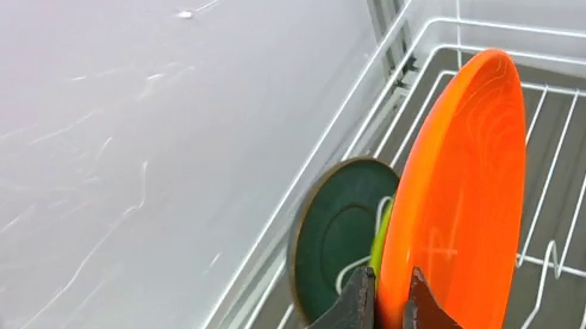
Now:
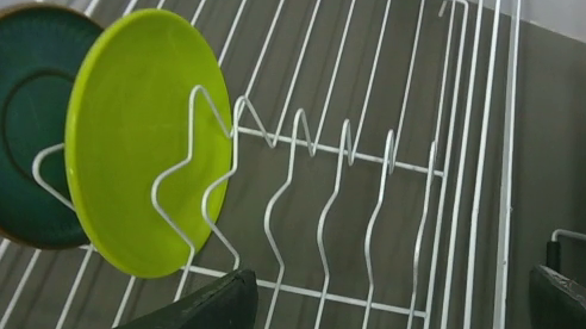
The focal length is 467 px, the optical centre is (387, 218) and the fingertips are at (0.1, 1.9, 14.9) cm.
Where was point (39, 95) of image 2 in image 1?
[345, 222]
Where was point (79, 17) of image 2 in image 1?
[376, 162]
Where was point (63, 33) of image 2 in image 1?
[364, 176]
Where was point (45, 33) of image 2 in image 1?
[354, 178]
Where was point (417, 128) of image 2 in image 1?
out of view
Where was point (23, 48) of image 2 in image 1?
[341, 190]
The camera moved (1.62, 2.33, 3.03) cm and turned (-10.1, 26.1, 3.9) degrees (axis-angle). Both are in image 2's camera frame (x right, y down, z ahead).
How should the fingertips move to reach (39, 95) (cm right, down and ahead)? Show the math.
Match in image 1: (345, 222)
Lens distortion: too large to triangulate
Depth by eye ≈ 25.6 cm
Right of the camera ≈ -19.3 cm
Down from the camera ≈ -6.8 cm
From the fingertips = (right, down, depth) - fingertips = (-19.3, -6.8, 25.6) - (0.1, 1.9, 14.9) = (-19.4, -8.7, 10.7) cm
If I closed now, would that point be between the fingertips? no
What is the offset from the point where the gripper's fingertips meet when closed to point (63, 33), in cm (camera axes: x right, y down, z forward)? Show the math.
Match in image 1: (364, 176)
Lens distortion: too large to triangulate
Depth by eye ≈ 26.3 cm
Right of the camera ≈ -18.5 cm
Down from the camera ≈ -10.6 cm
From the fingertips = (right, down, depth) - fingertips = (-18.5, -10.6, 26.3) - (0.1, 1.9, 14.9) = (-18.6, -12.5, 11.4) cm
If I closed now, would that point be between the fingertips? no
